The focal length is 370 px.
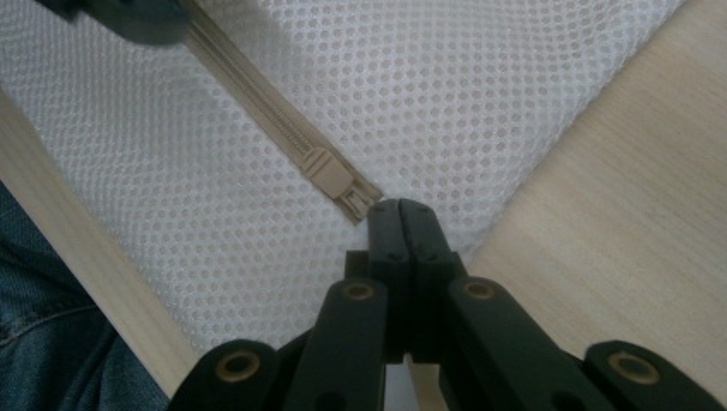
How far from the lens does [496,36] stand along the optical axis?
12.3 cm

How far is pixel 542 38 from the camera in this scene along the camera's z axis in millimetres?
122

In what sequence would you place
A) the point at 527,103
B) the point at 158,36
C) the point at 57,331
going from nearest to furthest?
the point at 158,36
the point at 527,103
the point at 57,331

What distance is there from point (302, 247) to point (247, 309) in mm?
24

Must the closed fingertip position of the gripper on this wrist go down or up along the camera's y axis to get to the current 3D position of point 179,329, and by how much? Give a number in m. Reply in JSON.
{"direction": "down", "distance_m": 0.034}

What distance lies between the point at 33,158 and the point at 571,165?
0.627 feet

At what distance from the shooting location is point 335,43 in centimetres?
12.8

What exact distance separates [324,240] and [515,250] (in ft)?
0.19

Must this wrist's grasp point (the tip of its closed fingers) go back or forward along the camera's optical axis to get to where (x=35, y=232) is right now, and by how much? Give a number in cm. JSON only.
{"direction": "forward", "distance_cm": 10.2}

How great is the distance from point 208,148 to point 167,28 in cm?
4.7

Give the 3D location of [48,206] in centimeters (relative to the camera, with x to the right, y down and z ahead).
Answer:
(-11.5, 0.0, 13.6)

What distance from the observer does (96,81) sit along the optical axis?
5.39 inches

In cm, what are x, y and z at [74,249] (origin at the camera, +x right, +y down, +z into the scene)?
(-10.2, 1.6, 13.1)

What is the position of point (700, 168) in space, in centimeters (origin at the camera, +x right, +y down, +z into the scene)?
(10.2, -1.1, 11.2)

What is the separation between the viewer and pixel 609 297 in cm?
11.0

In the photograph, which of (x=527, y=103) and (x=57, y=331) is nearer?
(x=527, y=103)

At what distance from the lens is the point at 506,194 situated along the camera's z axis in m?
0.11

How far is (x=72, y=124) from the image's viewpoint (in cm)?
13.7

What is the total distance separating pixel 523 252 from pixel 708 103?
73mm

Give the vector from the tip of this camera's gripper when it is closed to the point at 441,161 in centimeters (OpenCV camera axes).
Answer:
(1.6, -2.0, 0.4)

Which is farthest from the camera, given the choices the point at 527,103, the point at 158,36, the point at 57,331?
the point at 57,331

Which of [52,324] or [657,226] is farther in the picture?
[52,324]

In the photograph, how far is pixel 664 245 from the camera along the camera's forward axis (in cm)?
11.0

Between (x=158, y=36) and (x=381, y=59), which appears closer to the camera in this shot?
(x=158, y=36)

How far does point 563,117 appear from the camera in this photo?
11.5 centimetres

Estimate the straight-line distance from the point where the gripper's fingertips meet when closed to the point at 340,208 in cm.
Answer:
1.7
